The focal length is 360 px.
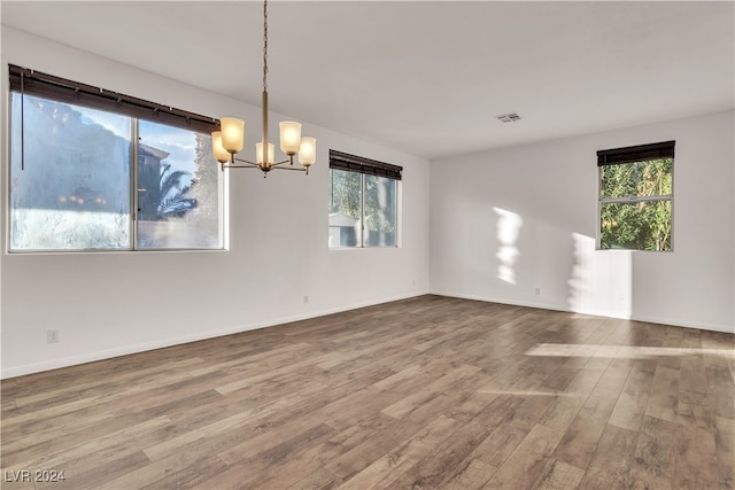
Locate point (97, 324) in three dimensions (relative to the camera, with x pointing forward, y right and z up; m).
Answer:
(3.22, -2.39, -0.70)

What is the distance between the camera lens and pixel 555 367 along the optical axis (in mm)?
3156

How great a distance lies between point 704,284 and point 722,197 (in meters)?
1.06

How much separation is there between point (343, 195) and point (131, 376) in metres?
3.66

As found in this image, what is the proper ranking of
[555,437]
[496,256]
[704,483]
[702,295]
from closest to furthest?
[704,483] < [555,437] < [702,295] < [496,256]

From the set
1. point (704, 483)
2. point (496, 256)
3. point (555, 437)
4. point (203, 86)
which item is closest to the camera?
point (704, 483)

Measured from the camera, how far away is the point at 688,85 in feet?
12.0

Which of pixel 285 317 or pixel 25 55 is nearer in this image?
pixel 25 55

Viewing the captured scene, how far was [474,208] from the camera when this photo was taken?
659 centimetres

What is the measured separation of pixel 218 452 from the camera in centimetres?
189

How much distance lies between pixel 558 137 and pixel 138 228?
5.67 meters

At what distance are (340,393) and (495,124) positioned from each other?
4.04 metres

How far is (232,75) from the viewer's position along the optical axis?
3.53 metres

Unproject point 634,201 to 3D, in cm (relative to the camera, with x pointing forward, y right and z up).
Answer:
(506, 372, 61)

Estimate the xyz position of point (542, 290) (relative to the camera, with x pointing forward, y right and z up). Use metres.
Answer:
(5.79, 2.79, -0.73)

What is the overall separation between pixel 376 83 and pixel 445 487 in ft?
11.2

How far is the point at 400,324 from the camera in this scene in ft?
15.4

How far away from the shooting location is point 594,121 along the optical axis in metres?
4.73

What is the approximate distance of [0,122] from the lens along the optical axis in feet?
9.07

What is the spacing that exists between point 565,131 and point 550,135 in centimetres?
26

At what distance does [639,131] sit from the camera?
494cm

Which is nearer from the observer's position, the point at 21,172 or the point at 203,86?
the point at 21,172

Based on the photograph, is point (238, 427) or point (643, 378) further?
point (643, 378)
